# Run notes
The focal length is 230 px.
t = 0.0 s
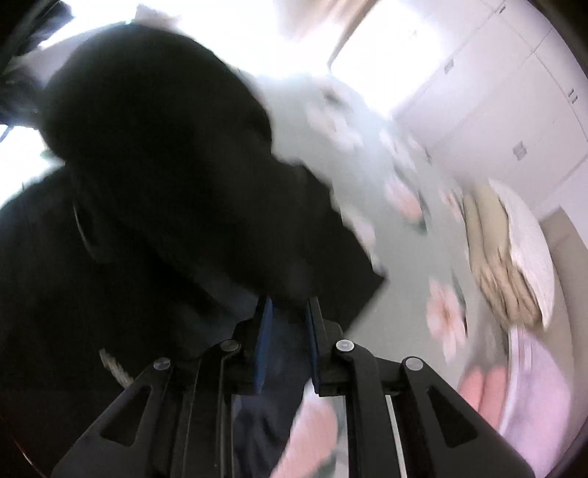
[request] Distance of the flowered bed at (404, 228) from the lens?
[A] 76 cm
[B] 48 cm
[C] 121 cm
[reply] B
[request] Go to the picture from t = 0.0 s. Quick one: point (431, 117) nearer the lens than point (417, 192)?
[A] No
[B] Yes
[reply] A
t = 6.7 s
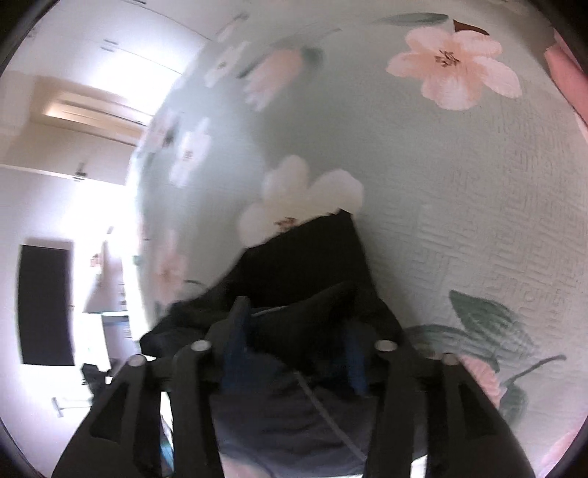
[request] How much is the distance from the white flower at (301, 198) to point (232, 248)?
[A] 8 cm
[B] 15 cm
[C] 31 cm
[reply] B
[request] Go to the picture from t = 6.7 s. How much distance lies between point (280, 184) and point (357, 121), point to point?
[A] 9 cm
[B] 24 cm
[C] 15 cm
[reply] C
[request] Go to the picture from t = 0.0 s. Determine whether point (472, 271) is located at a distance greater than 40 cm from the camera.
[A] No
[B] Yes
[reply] B
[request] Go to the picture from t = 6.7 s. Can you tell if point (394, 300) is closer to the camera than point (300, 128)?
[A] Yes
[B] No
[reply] A
